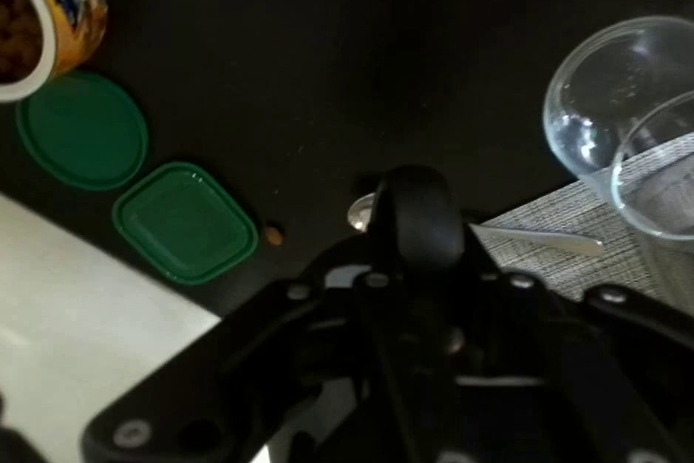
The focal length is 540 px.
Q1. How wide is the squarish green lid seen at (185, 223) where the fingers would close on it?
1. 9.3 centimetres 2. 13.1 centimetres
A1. 1.

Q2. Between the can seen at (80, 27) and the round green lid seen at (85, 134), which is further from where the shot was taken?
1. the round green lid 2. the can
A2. 1.

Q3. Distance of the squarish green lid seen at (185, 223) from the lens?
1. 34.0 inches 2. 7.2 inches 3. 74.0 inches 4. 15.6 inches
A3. 4.

